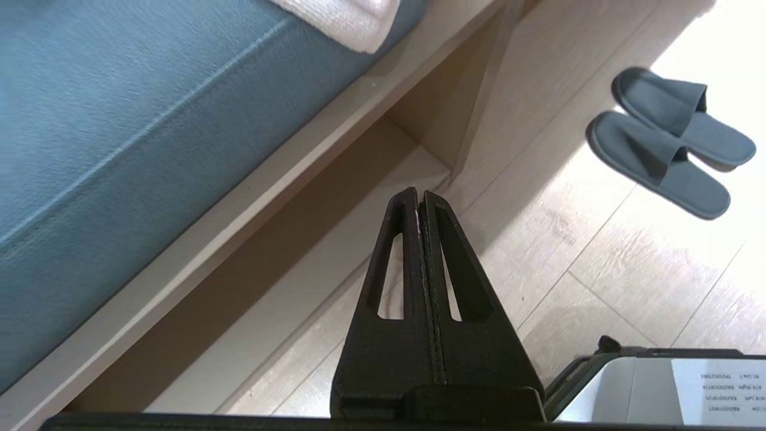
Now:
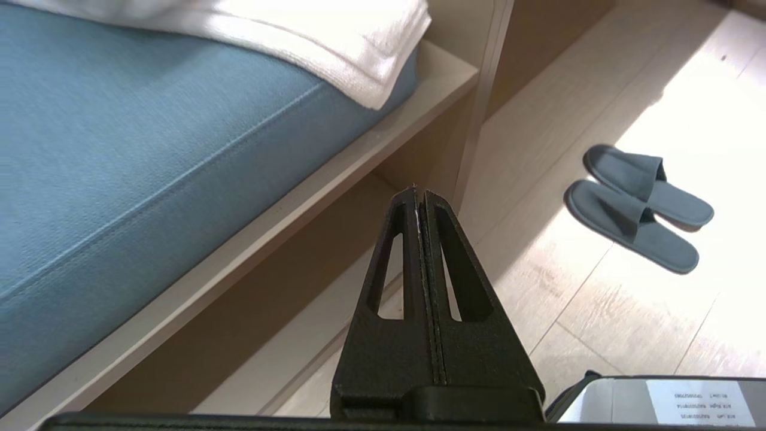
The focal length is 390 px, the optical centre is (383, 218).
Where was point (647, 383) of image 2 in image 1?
[672, 362]
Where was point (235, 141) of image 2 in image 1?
[167, 114]
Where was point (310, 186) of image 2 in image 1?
[287, 157]
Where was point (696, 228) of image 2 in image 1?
[733, 168]
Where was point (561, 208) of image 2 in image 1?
[582, 144]
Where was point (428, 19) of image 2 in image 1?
out of view
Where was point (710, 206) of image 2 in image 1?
[753, 142]
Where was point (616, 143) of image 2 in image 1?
[653, 66]
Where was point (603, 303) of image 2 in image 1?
[619, 251]
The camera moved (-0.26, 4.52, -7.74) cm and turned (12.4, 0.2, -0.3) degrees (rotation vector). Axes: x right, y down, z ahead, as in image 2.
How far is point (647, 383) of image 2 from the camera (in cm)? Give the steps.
Same point in image 1: (672, 362)
Lens distortion: small
Without the rotation = (672, 362) rotated by (-12.4, -0.2, 0.3) degrees = (702, 469)
Disparity in y = 469 - 383 = 86 px
Pixels from centre = 469 - 218 = 251 px
Depth = (focal length × move down - pixels from centre × move ahead) / disparity = (390 × 4.52 - 251 × (-7.74)) / 86 = (1762.8 - (-1942.74)) / 86 = 3705.54 / 86 = 43.1 cm
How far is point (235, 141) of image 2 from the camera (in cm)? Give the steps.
Same point in image 1: (167, 114)
Lens distortion: small
Without the rotation = (167, 114) rotated by (-12.4, -0.2, 0.3) degrees = (173, 200)
Disparity in x = 173 - 235 = -62 px
Pixels from centre = 173 - 383 = -210 px
Depth = (focal length × move right - pixels from centre × move ahead) / disparity = (390 × (-0.26) - (-210) × (-7.74)) / (-62) = (-101.4 - 1625.4) / (-62) = -1726.8 / (-62) = 27.9 cm
